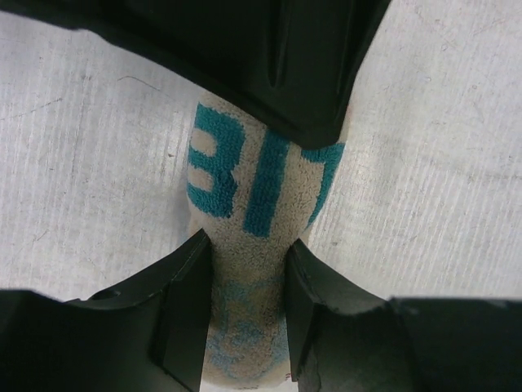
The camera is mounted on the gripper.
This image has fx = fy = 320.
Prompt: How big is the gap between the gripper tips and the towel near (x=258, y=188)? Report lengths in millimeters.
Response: 43 millimeters.

